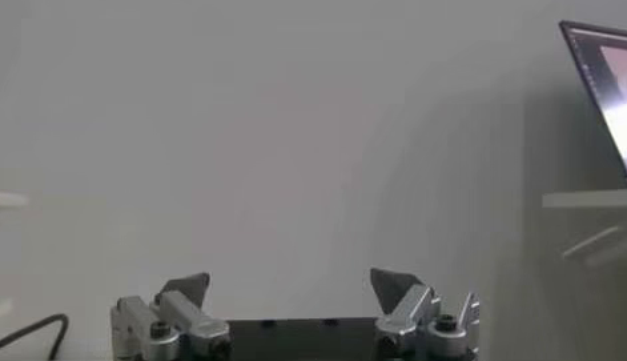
Find the depth of the spot at pixel (337,115). In centimeters, please. 59.4
please estimate depth for the spot at pixel (165,253)
In centimeters, please. 52.9
need distance the spot at pixel (306,116) to the spot at pixel (20,248)
In centimeters, please. 38.5
Say the depth of the spot at pixel (20,248). In centimeters, please. 48.7
How far is the spot at pixel (306,116) from where the picture was taken in centimeters? 58.3
The spot at pixel (449,12) closer than the spot at pixel (107,17)? Write 1 for yes and 0 for no. 0
If you measured straight from the spot at pixel (107,17) to the spot at pixel (165,253) with a ruler, what would you get in centimeters? 30.0
